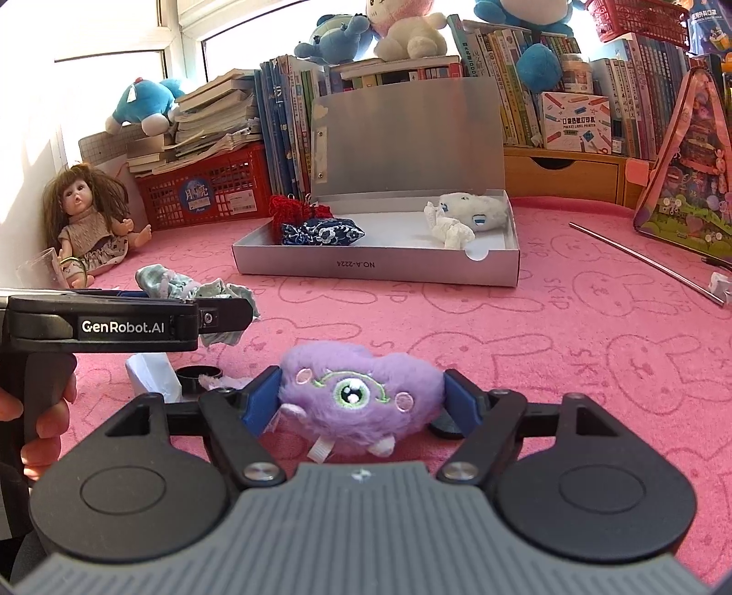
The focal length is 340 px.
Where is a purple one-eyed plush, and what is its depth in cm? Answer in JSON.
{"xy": [354, 401], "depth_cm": 11.8}
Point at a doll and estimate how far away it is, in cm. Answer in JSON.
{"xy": [87, 222], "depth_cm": 47.8}
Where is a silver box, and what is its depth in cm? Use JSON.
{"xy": [390, 147], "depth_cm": 50.2}
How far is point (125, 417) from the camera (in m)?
0.07
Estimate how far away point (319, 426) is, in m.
0.12
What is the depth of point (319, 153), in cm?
53.8
